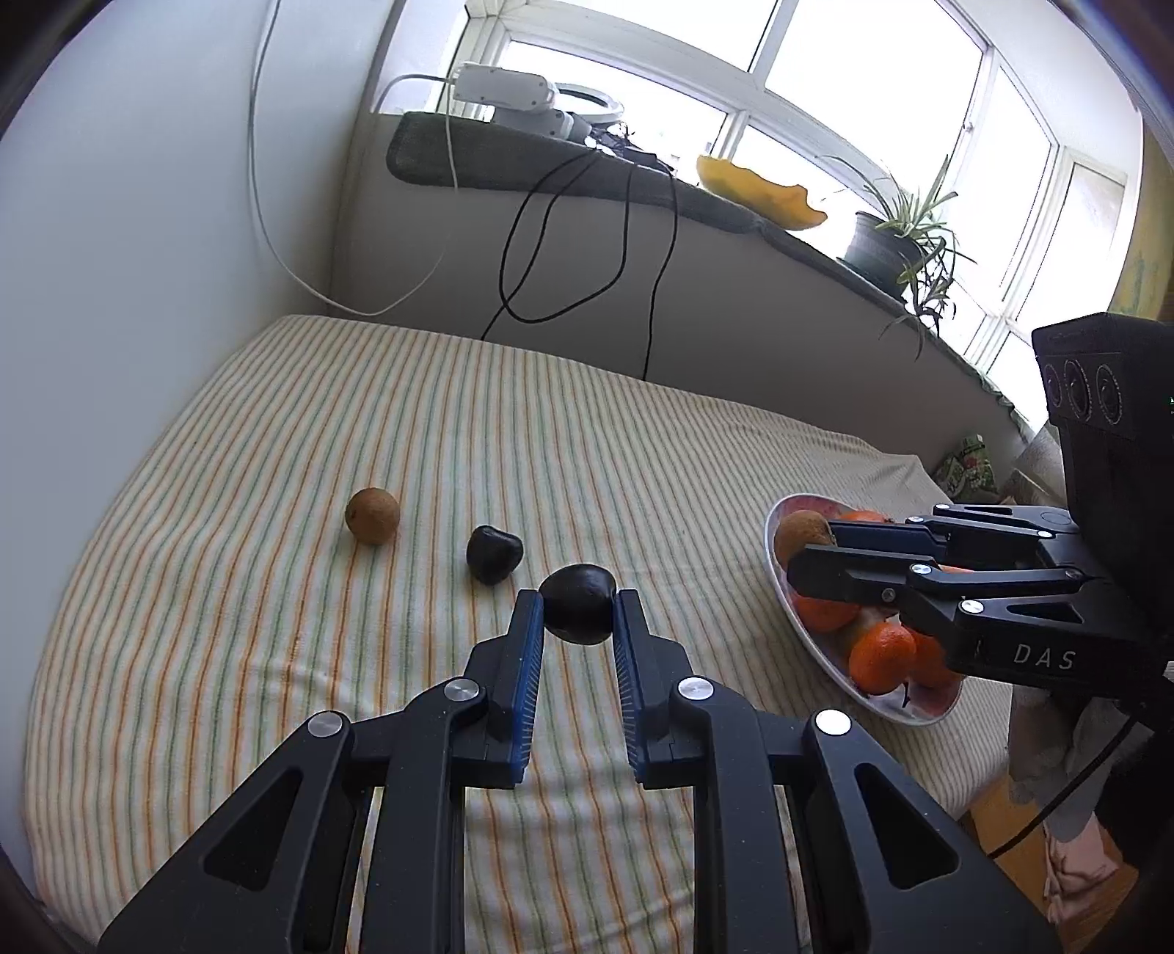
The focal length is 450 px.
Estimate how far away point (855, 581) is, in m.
0.122
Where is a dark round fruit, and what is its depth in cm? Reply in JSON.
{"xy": [577, 594], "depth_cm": 12.2}
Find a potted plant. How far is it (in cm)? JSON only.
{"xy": [902, 249], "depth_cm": 45.4}
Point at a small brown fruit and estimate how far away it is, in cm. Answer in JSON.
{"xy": [373, 511], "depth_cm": 18.0}
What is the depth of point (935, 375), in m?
0.600
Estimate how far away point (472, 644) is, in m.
0.170
